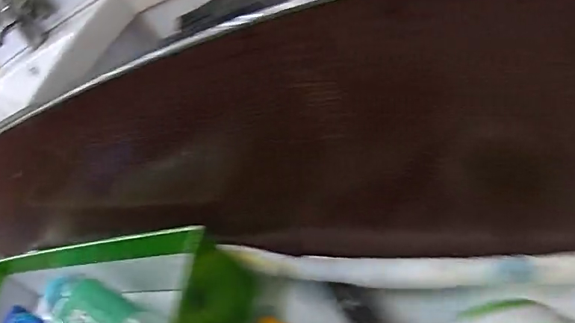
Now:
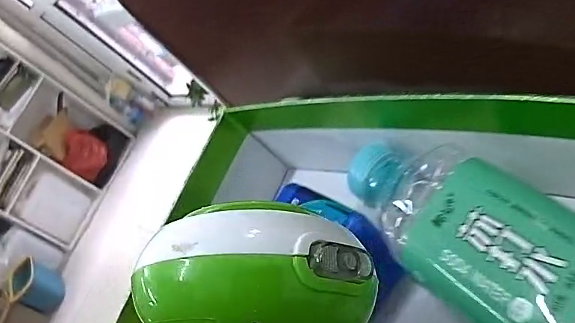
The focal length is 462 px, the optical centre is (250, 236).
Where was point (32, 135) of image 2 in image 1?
out of view
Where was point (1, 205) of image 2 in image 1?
out of view
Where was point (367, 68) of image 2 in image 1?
[57, 227]
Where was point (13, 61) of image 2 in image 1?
out of view
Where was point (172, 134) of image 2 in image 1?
hidden
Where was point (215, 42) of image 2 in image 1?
out of view
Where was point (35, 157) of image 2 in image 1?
out of view
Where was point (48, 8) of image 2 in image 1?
out of view
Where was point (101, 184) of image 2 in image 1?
out of view
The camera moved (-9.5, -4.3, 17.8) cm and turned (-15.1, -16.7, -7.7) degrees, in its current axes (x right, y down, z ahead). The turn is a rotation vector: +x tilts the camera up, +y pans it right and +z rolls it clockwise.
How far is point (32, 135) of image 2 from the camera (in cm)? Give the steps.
In image 1: out of view, so can't triangulate
Depth ≈ 194.0 cm
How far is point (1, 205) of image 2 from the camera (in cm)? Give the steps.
In image 1: out of view, so can't triangulate
Depth ≈ 191.0 cm
